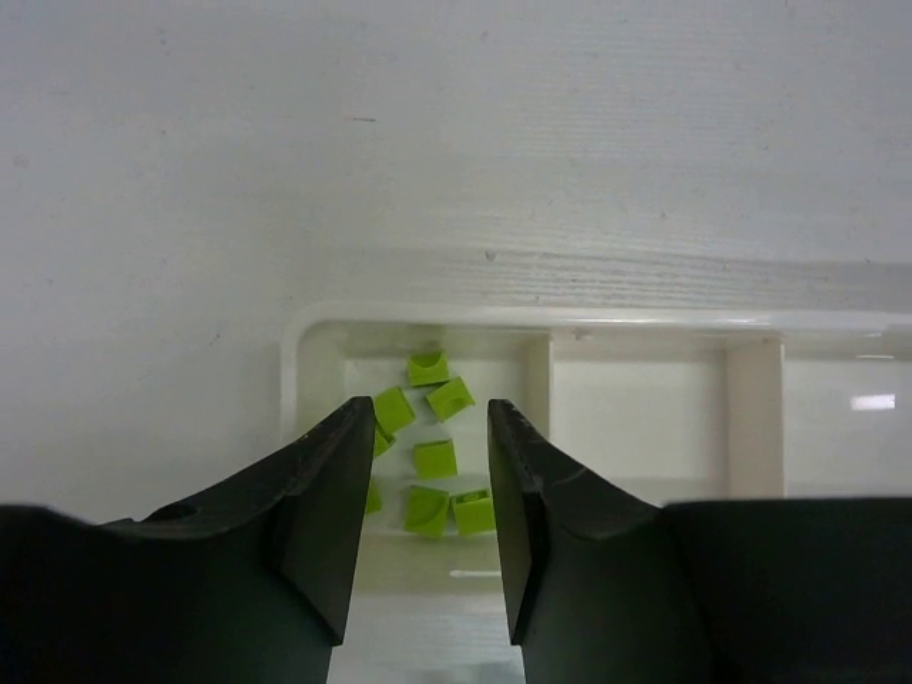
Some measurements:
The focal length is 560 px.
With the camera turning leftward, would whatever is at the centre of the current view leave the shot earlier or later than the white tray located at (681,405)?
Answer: Later.
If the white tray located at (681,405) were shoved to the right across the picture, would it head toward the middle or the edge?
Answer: The edge.
